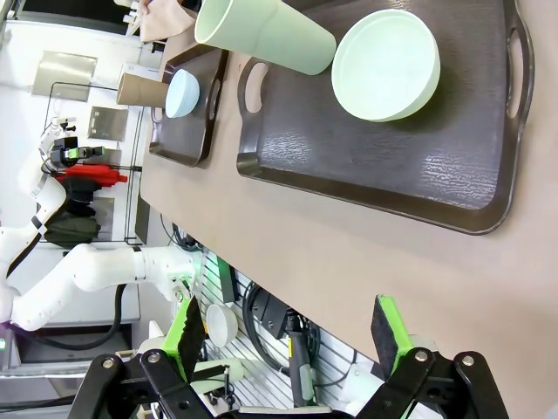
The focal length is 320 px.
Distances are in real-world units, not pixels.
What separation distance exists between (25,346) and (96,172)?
102.57 inches

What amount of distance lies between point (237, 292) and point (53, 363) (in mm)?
4157

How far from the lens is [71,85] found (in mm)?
3180

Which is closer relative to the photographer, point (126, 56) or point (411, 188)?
point (411, 188)

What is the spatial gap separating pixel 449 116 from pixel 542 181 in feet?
0.347

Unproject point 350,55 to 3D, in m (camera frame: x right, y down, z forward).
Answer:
(0.071, -0.159, 0.285)

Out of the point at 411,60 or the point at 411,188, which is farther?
the point at 411,188

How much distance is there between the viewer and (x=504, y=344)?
21.0 centimetres

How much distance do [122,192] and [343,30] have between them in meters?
4.151

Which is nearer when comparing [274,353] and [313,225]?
[313,225]

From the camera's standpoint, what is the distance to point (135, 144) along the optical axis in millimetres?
3896

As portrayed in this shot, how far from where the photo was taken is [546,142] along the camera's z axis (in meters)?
0.189

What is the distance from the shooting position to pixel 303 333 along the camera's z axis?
565 mm

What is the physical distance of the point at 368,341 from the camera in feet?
1.065

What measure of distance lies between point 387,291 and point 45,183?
887mm

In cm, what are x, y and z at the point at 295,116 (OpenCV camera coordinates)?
(2.1, -13.4, 42.3)

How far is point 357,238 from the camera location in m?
0.345

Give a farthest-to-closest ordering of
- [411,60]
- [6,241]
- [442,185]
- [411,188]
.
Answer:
[6,241], [411,188], [442,185], [411,60]

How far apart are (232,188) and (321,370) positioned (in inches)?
15.30

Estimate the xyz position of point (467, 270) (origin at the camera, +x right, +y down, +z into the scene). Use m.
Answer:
(0.168, 0.050, 0.247)

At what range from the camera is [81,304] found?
12.643 feet

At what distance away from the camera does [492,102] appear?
222 millimetres

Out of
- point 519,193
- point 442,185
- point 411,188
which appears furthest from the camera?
point 411,188
